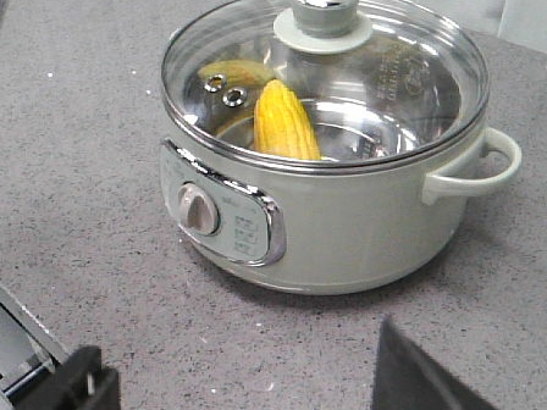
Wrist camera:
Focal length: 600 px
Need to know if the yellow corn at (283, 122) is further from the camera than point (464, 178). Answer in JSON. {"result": true}
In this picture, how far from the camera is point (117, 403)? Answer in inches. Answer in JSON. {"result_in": 4.5}
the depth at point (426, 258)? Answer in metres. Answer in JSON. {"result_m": 0.450}
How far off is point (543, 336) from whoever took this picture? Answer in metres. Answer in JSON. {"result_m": 0.443}
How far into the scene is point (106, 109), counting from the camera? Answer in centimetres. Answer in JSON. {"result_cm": 66.2}
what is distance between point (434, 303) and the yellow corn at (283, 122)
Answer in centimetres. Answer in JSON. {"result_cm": 17.9}
